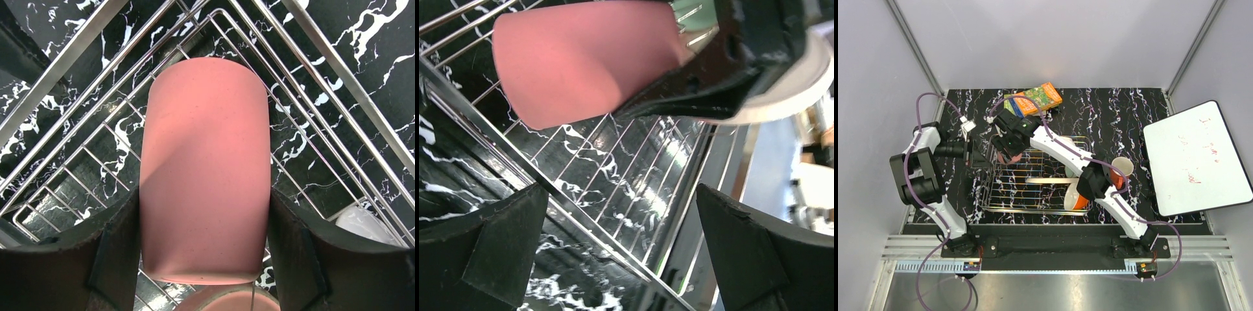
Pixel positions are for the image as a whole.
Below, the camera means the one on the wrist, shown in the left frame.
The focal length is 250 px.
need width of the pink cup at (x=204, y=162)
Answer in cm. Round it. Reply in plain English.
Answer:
About 6 cm across.
